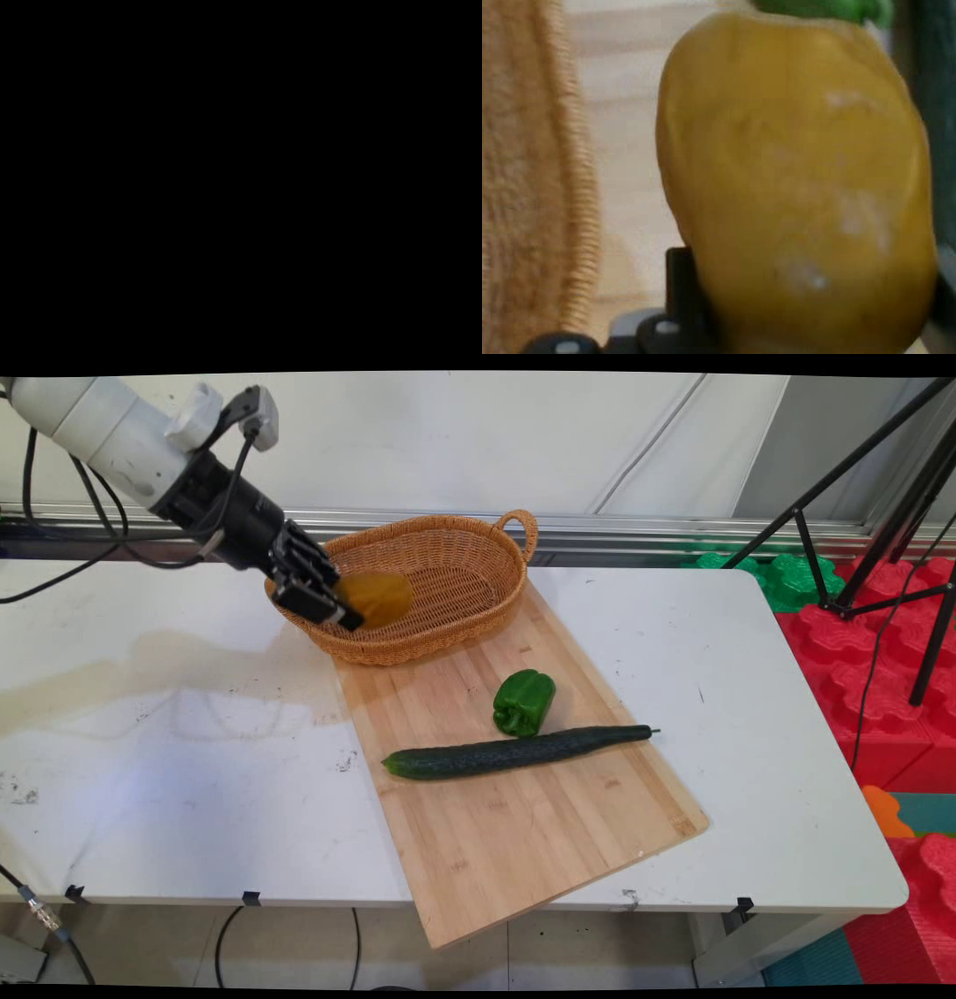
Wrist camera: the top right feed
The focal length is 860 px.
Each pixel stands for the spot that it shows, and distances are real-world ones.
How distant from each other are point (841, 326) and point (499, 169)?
0.791 ft

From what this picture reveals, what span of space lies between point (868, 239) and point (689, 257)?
0.037m

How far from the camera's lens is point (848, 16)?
38.0 cm

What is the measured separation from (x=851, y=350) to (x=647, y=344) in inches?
1.64

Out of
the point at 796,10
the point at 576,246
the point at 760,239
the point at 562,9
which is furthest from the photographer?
the point at 796,10

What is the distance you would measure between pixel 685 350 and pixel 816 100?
0.057 meters

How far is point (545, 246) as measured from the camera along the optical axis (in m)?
0.336

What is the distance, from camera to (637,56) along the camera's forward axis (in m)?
0.404

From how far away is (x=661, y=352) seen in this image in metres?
0.130

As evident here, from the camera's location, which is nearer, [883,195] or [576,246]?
[883,195]

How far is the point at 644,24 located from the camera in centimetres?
40.9

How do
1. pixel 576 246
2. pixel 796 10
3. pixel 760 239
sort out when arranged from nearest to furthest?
pixel 760 239
pixel 576 246
pixel 796 10

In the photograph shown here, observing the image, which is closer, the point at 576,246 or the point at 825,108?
the point at 825,108

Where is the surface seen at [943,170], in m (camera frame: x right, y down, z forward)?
(0.096, -0.003, 0.381)

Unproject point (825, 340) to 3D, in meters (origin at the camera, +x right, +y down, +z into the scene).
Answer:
(0.018, 0.029, 0.153)

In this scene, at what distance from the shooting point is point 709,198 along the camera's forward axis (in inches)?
6.24

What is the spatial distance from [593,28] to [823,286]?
0.280 meters

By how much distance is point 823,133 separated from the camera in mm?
159

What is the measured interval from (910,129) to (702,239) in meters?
0.044

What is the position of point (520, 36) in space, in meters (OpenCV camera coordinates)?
(-0.084, -0.060, 0.357)

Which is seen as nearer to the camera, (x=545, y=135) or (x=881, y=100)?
(x=881, y=100)

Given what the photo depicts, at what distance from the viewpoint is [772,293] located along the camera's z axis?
15.1 cm

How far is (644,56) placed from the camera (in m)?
0.405
